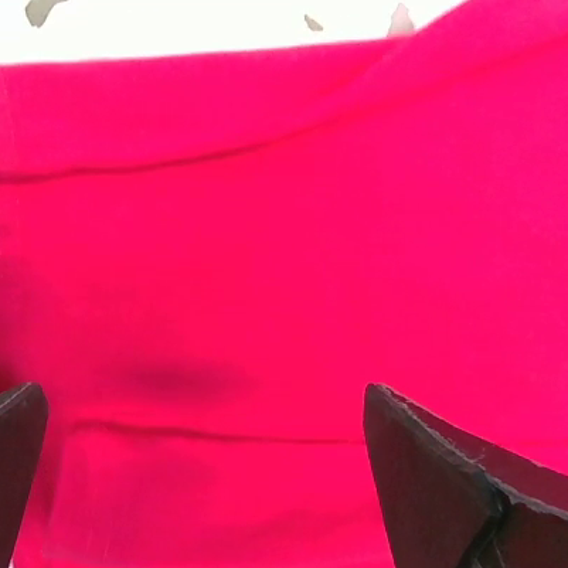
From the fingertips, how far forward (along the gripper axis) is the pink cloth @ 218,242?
8.2 cm
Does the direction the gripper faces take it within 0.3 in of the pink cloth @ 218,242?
no
